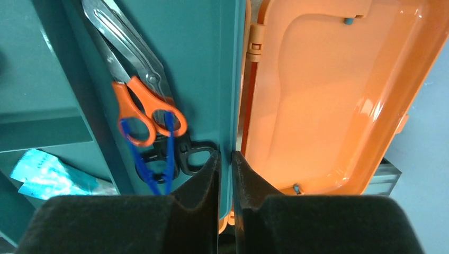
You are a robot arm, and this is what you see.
The lid located at (339, 69) lies to the gripper's right.
The gripper's remaining advance to be level with the lid located at (339, 69) is 8 centimeters.
